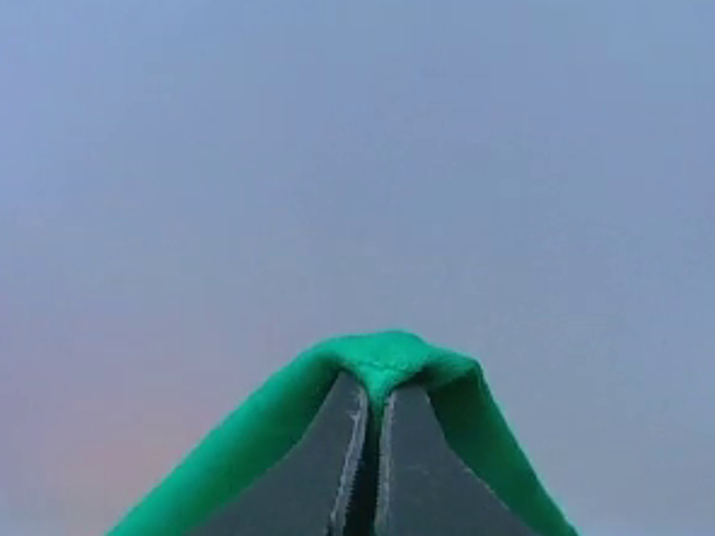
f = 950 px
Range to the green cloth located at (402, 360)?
roughly 14 centimeters
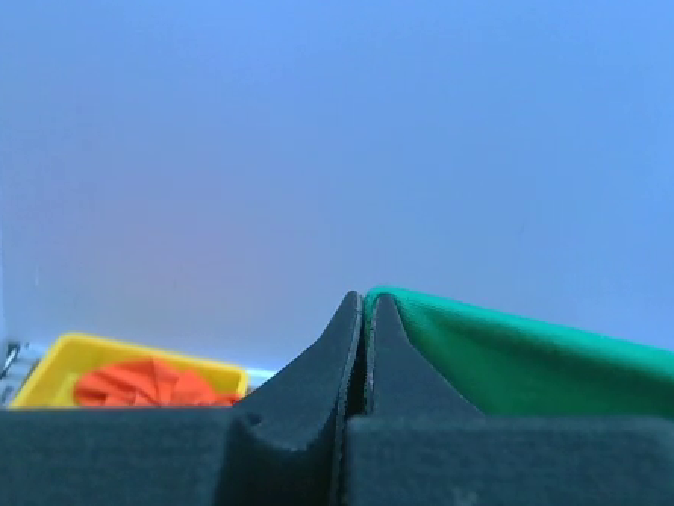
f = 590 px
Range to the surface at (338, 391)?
roughly 9 centimeters
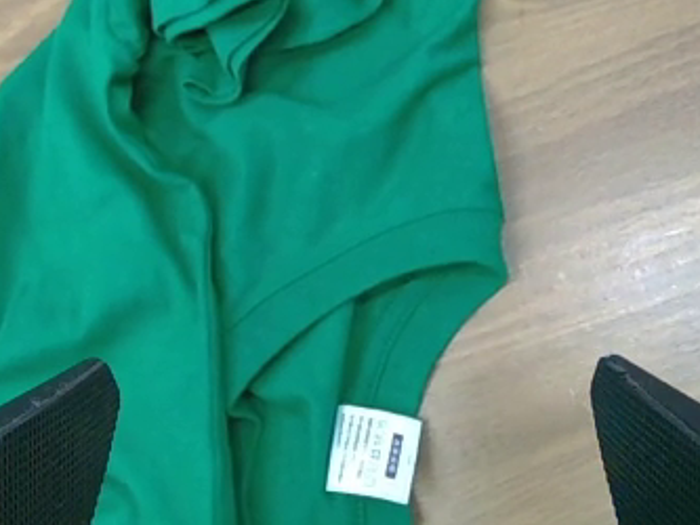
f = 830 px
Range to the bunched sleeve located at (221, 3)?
roughly 29 centimeters
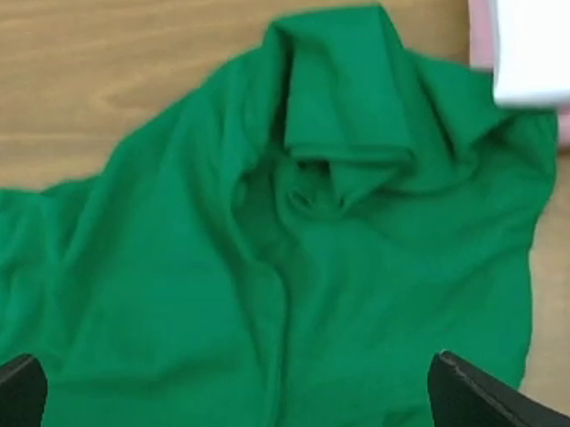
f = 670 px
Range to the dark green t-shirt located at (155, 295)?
roughly 30 centimeters
